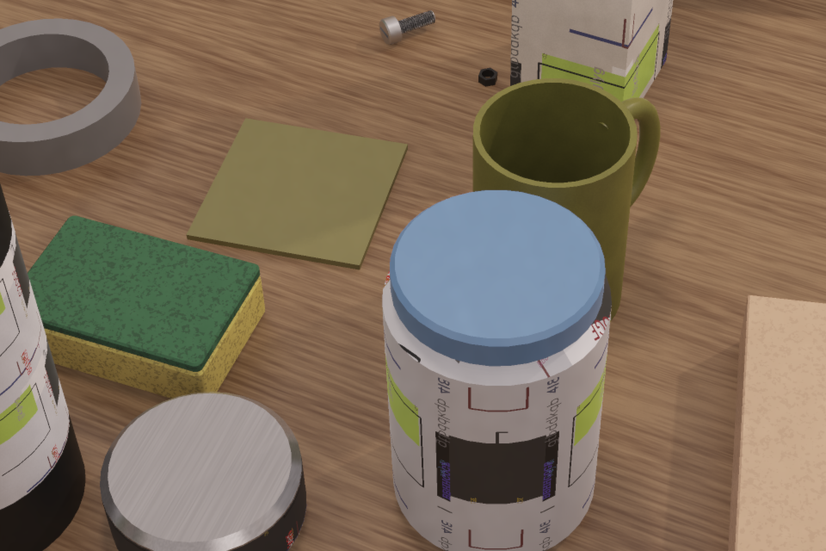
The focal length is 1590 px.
- How far would I have to move to get from the sponge located at (144, 307) to the tile located at (299, 194) in a straight line? [centimeters] Reply in plain English.
- The vector from the sponge located at (144, 307) to the tile located at (299, 194) has a length of 12.5 cm.
- Can you tell how far the jar located at (496, 370) is from the camera? [centimeters] Reply in plain English.
- The estimated depth of the jar located at (496, 370) from the camera is 58.1 cm.
- What is the distance between the camera and point (416, 399)? [centimeters] Reply in plain English.
- Looking through the camera, point (416, 399) is about 60.8 cm away.
- Which is nearer to us in this shot, the nut located at (488, 80) or the sponge located at (144, 307)? Reply in plain English.
- Of the two, the nut located at (488, 80) and the sponge located at (144, 307), the one nearest the camera is the sponge.
- Estimate the camera's range to the tile located at (299, 194). [centimeters] Reply in plain English.
- The tile located at (299, 194) lies at roughly 82.4 cm from the camera.
- Need depth of point (518, 187) from the camera. [centimeters] Reply in plain English.
- Measured from the camera, point (518, 187) is 68.3 cm away.
- Give me the depth of point (636, 58). [centimeters] Reply in plain English.
- Along the camera's viewing axis, point (636, 58) is 83.1 cm out.
